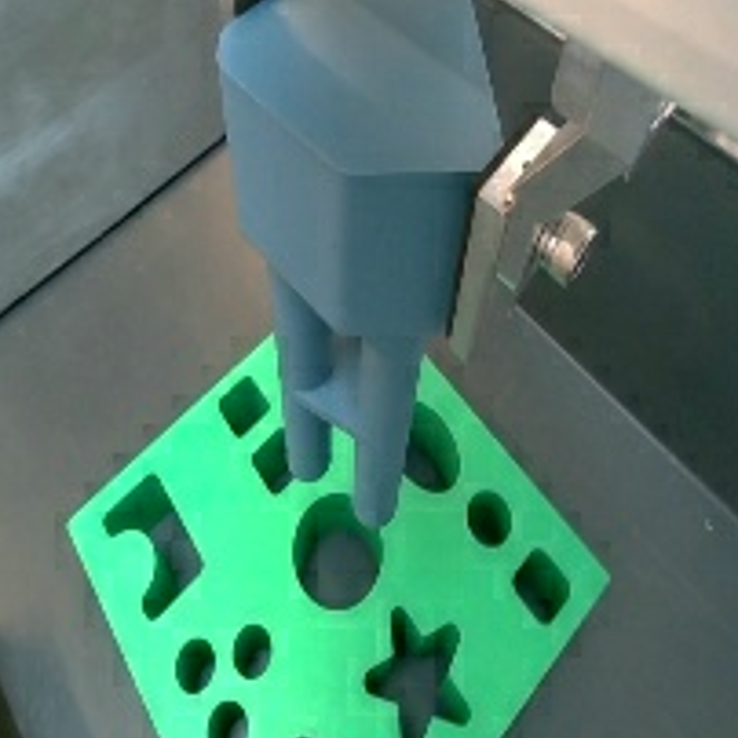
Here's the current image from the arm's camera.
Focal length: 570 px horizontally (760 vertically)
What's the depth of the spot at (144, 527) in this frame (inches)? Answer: 14.8 in
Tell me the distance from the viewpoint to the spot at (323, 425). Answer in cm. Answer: 22.0 cm
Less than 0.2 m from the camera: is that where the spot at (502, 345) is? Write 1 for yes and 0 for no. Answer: 0
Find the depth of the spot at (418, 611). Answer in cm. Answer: 32.3 cm
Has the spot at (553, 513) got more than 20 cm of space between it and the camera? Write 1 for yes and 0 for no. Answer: 1
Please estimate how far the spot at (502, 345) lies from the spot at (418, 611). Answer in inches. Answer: 7.5 in
